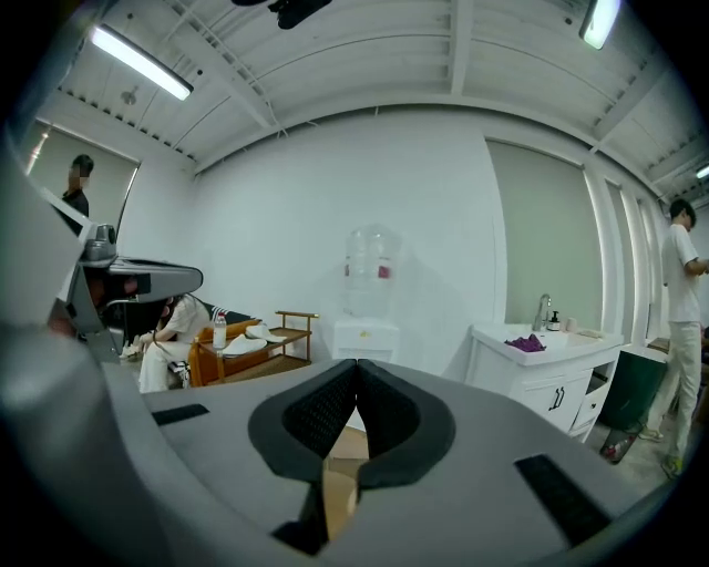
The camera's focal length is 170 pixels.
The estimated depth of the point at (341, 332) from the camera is 0.74m.
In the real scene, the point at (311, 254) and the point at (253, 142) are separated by 1.99m, point to point.
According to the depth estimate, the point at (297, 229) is 1.39m from the camera.
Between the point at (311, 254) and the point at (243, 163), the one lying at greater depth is the point at (243, 163).
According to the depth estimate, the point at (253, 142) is 1.68m from the camera.
